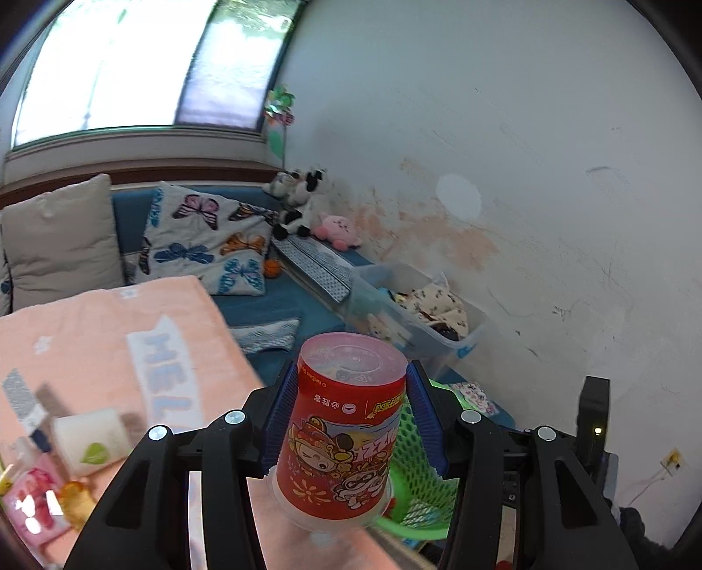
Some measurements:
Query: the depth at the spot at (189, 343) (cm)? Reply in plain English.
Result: Along the camera's viewing axis, the spot at (189, 343) is 35.6cm out.
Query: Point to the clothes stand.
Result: I don't see the clothes stand anywhere in the frame.
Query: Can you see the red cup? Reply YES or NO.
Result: YES
